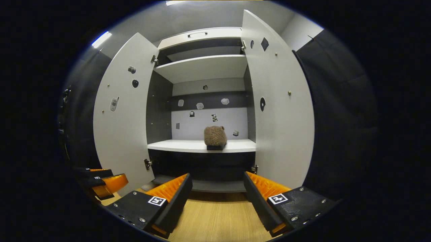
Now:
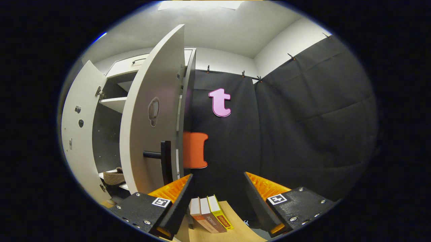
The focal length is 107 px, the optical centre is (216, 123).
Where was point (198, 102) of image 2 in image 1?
hidden
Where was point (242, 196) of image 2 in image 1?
hidden
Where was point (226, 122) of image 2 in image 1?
hidden
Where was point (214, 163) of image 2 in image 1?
hidden
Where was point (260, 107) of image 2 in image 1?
hidden
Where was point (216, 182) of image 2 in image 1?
hidden
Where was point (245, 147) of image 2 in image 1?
hidden
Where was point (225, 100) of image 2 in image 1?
hidden
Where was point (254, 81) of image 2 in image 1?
hidden
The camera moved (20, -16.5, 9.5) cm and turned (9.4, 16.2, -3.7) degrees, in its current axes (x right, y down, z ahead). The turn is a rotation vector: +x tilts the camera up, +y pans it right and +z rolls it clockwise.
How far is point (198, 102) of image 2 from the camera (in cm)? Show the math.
In image 1: hidden, so can't triangulate
Depth ≈ 83.9 cm
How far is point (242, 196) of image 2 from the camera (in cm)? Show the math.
In image 1: hidden, so can't triangulate
Depth ≈ 71.8 cm
